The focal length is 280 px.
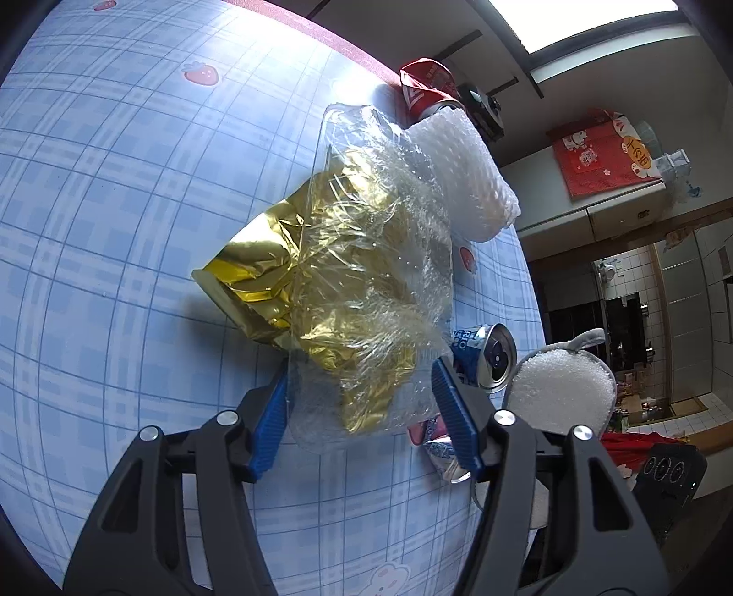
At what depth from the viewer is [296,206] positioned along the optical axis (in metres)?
0.118

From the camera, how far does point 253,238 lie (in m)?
0.101

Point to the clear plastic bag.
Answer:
(367, 220)

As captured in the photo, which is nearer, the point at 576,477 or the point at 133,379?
the point at 576,477

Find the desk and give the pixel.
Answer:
(115, 206)

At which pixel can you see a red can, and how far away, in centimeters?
(426, 92), 22.3 centimeters

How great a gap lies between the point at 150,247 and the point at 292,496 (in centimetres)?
13.1

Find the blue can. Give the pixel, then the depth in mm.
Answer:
(486, 362), 190 mm

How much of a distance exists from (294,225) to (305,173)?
6.1 cm

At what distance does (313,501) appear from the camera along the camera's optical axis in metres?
0.113

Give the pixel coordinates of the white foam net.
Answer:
(467, 174)

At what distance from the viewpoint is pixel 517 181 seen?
1.352 m

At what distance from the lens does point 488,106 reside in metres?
0.808

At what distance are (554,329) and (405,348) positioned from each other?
3.426m

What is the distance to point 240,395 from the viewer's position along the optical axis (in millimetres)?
107

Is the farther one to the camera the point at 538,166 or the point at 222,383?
the point at 538,166

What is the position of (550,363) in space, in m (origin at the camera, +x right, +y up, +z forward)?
(0.135, -0.051, 0.171)

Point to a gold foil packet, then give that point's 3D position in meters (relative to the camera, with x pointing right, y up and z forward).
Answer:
(275, 275), at (-0.034, 0.007, 0.100)

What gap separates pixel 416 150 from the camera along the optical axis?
0.154 meters

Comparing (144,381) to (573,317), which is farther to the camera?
(573,317)

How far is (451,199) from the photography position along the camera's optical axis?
0.613ft

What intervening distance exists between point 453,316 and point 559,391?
0.348ft

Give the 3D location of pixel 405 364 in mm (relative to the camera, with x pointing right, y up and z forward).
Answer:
(16, -29, 114)
